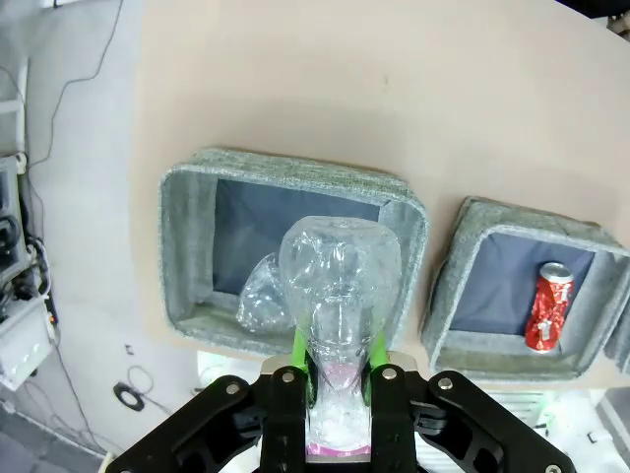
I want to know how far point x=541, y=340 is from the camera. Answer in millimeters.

Relative to the camera, point x=541, y=340 sits at a depth of 412 mm.

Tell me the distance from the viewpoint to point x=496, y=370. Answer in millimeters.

The camera sees point x=496, y=370 at a depth of 404 mm.

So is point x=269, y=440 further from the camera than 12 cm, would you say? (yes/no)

No

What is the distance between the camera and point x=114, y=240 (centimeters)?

Looking through the camera, point x=114, y=240 is about 116.1 cm away.

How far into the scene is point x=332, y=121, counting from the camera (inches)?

The distance from the camera to point x=332, y=121 is 14.2 in.

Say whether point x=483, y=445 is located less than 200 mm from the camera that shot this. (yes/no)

Yes

